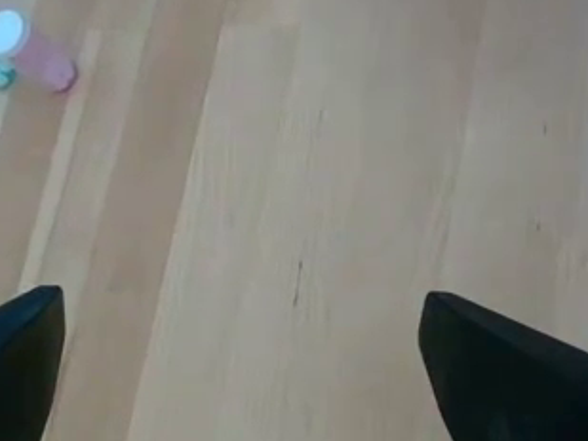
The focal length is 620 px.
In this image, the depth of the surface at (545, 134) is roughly 0.313 metres.
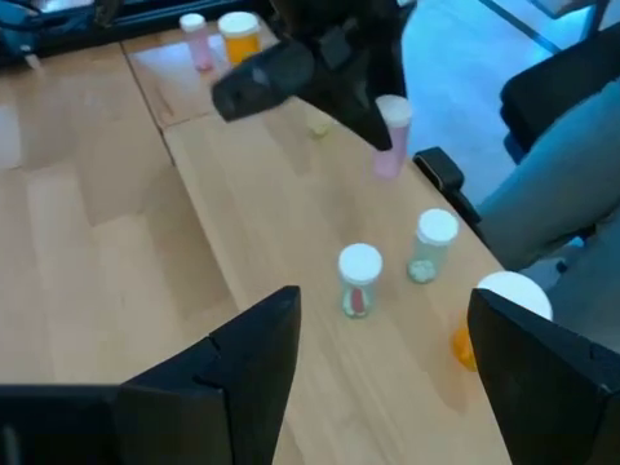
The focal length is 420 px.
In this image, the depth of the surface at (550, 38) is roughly 2.038 metres.
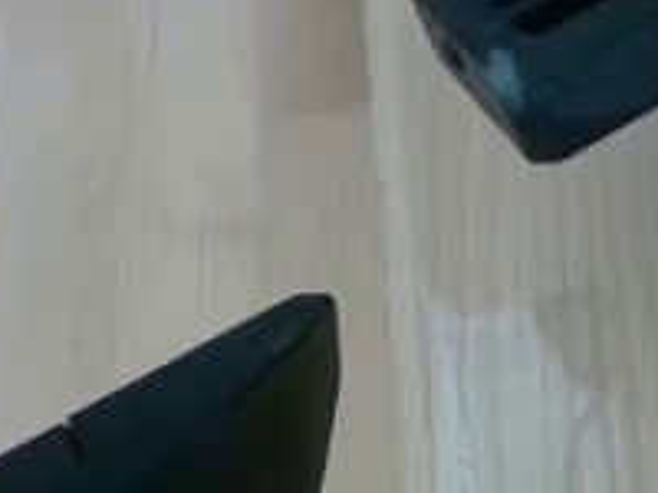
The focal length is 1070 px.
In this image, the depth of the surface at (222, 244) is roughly 0.360 metres.
